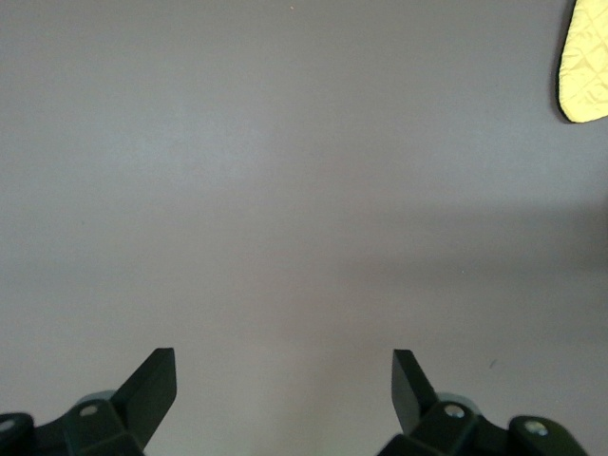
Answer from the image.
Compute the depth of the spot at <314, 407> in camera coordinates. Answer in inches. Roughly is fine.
Looking through the camera, the spot at <314, 407> is about 26 inches away.
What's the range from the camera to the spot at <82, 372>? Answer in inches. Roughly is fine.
The camera sees the spot at <82, 372> at a depth of 26 inches.
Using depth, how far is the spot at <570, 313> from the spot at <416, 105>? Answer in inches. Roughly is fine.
The segment joining the spot at <570, 313> and the spot at <416, 105> has a length of 18 inches.
